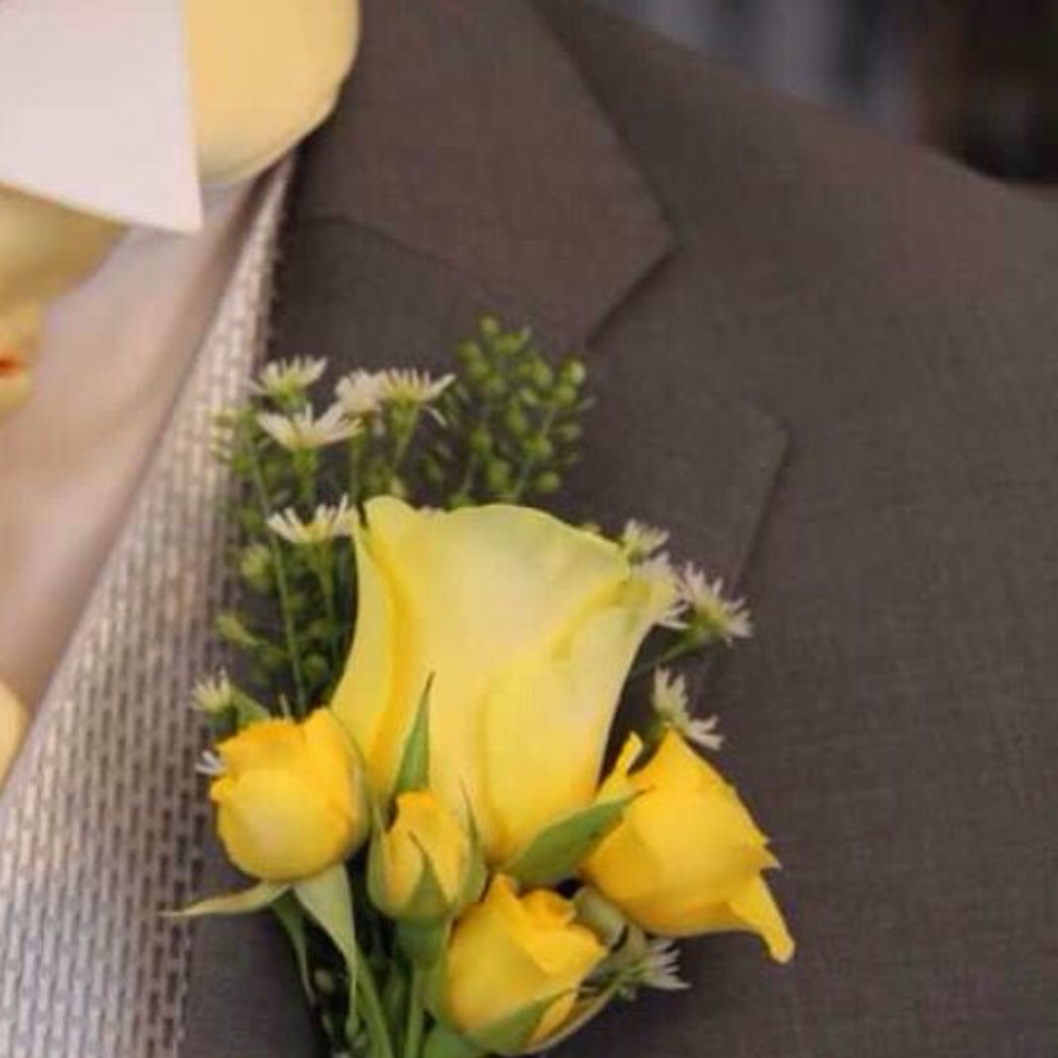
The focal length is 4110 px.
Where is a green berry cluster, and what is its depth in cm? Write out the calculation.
Position in the image: (504, 423)
Edges: (466, 502), (537, 348)
Span in the image = √((537 - 466)² + (502 - 348)²) = 170 px
Real span ≈ 2.0 cm
Distance = focal length × real span / span in the image = 4110 × 2.0 / 170 = 48.4 cm
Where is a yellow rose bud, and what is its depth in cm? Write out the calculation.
Position in the image: (687, 853)
Edges: (618, 766), (782, 962)
Span in the image = √((782 - 618)² + (962 - 766)²) = 256 px
Real span ≈ 2.6 cm
Distance = focal length × real span / span in the image = 4110 × 2.6 / 256 = 41.7 cm
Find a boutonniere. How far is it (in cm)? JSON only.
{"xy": [439, 843], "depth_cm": 40.8}
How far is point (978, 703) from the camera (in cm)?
47.5
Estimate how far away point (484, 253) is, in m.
0.504
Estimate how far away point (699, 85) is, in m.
0.543
